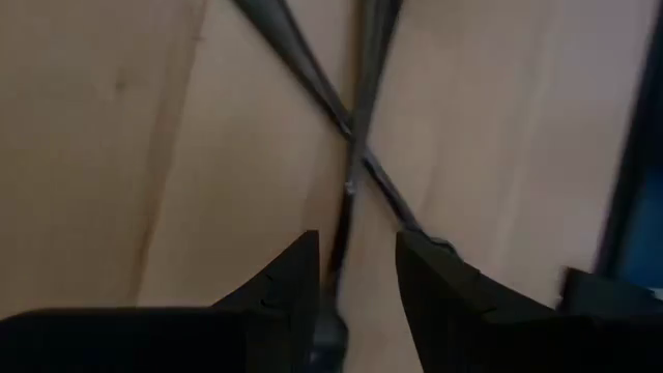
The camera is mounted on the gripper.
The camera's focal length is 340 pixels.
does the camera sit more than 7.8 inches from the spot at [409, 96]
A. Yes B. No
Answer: B
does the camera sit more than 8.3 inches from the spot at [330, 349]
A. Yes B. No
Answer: B
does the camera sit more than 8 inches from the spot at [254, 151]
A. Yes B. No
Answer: B
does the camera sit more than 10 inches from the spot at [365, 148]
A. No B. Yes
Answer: A
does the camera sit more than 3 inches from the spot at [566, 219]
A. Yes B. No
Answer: A
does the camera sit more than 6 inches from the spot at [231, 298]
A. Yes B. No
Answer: B
